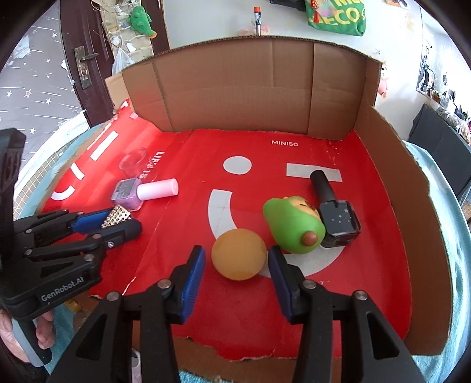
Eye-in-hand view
the orange ball at pixel (x=238, y=254) width (real): 37 mm
the black nail polish bottle at pixel (x=336, y=213) distance to camera: 127 mm
the orange ball at pixel (x=238, y=254) to the green avocado toy at pixel (x=293, y=225) straight line: 38 mm
the green avocado toy at pixel (x=293, y=225) distance to camera: 97 mm
